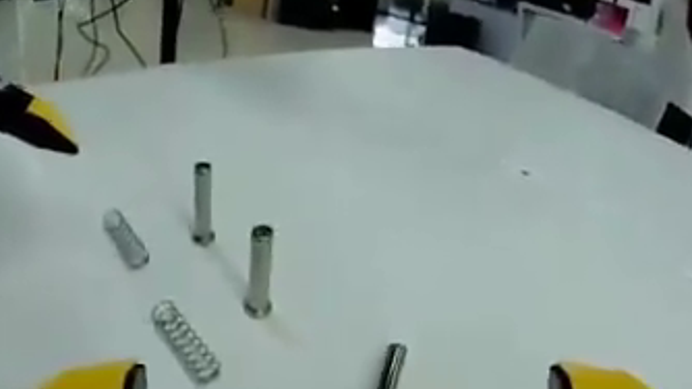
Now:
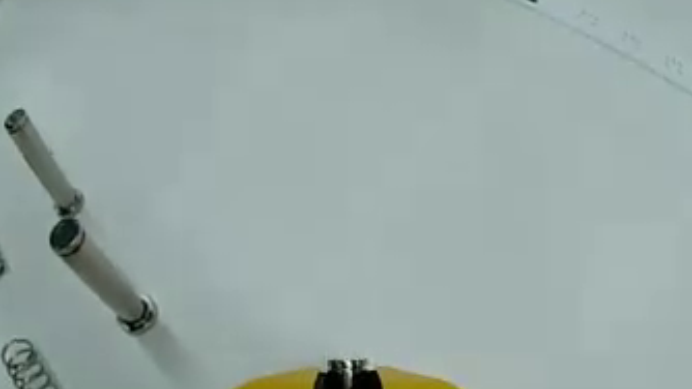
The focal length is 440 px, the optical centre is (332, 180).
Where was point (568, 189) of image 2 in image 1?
[534, 285]
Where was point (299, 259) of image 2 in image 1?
[368, 295]
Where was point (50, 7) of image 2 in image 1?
[159, 97]
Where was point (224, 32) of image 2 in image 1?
[310, 157]
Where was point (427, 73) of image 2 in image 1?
[449, 210]
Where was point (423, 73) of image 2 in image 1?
[446, 209]
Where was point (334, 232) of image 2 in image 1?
[389, 285]
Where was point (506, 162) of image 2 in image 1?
[495, 266]
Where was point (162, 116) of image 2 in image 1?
[271, 201]
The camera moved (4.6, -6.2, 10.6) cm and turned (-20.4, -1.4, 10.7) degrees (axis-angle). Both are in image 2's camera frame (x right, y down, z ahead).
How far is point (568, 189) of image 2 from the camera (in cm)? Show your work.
Match in image 1: (534, 285)
Lens distortion: too large to triangulate
Depth by eye ≈ 19.0 cm
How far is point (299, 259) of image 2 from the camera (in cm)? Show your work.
Match in image 1: (368, 295)
Lens distortion: small
Without the rotation = (368, 295) rotated by (20.4, 1.4, -10.7) degrees = (384, 127)
Parallax in y = 127 - 259 = -132 px
Pixels from centre = 127 - 180 = -53 px
Depth = (focal length × move down - pixels from centre × move ahead) / parallax = (440 × (-6.2) - (-53) × 10.6) / (-132) = (-2728 - (-561.8)) / (-132) = -2166.2 / (-132) = 16.4 cm
